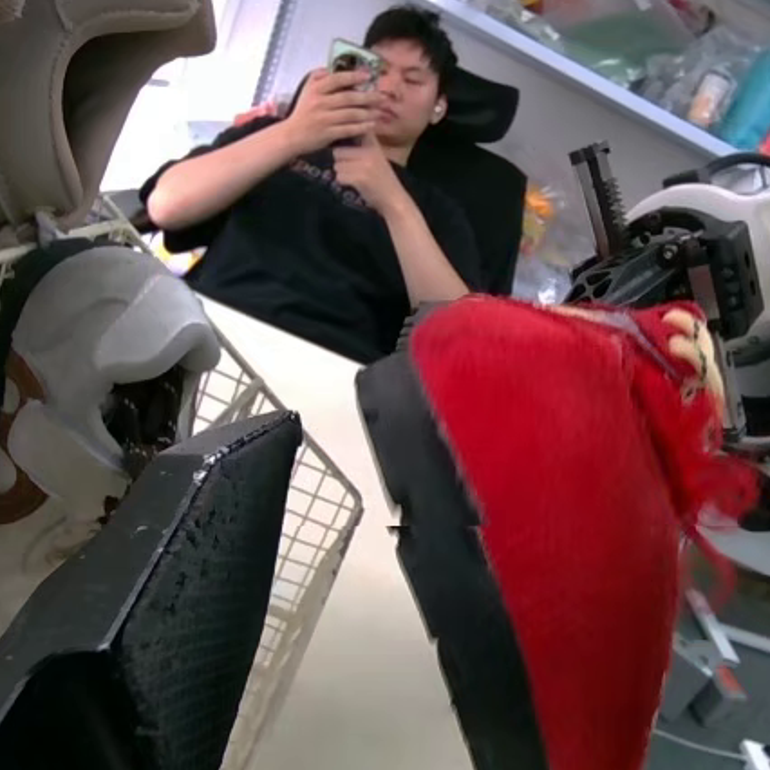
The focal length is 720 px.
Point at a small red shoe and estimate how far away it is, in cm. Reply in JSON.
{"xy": [552, 461], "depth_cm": 11.6}
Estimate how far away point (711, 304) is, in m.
0.242
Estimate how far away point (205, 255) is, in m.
1.135
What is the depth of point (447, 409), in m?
0.116
